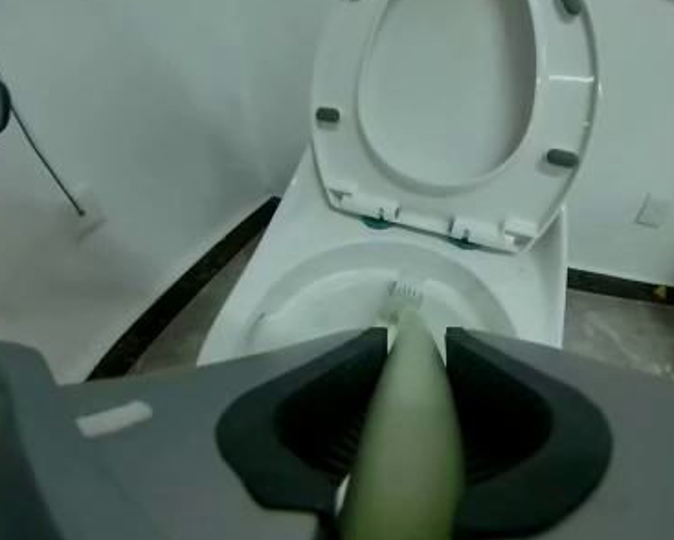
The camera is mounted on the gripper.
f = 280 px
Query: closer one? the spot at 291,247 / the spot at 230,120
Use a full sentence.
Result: Between the spot at 291,247 and the spot at 230,120, the one that comes first in depth is the spot at 291,247.
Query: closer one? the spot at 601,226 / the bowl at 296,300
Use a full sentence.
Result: Between the spot at 601,226 and the bowl at 296,300, the one that comes first in depth is the bowl at 296,300.
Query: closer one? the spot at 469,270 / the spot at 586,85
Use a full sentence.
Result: Between the spot at 469,270 and the spot at 586,85, the one that comes first in depth is the spot at 586,85.
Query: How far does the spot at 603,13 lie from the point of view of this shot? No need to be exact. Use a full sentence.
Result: The depth of the spot at 603,13 is 22cm.
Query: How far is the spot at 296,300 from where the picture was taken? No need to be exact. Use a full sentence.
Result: Along the camera's viewing axis, the spot at 296,300 is 42cm out.
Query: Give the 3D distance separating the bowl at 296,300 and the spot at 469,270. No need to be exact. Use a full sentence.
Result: In the real scene, the bowl at 296,300 and the spot at 469,270 are separated by 24cm, point to point.
